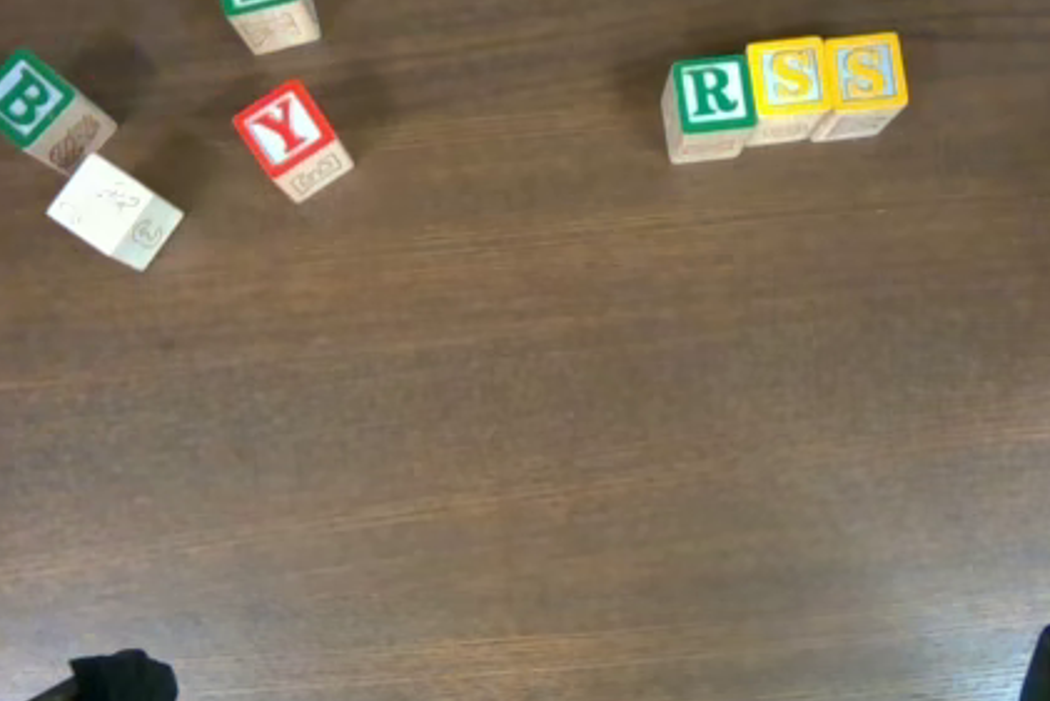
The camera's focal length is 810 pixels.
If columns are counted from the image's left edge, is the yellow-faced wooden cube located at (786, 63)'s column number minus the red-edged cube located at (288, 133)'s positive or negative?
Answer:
positive
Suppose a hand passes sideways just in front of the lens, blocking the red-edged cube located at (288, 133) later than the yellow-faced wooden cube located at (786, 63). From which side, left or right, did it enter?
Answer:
right
